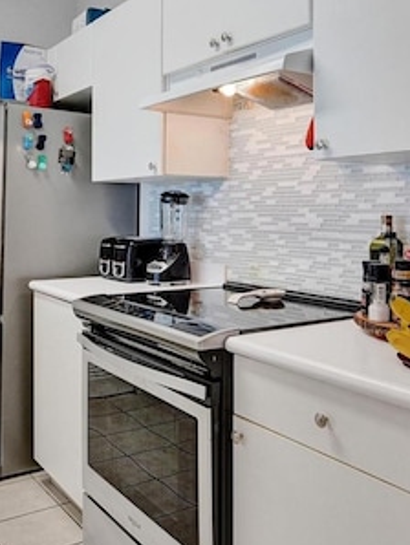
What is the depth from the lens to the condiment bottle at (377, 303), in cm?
153.9
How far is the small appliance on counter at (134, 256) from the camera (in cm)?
268.0
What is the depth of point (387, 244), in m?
1.746
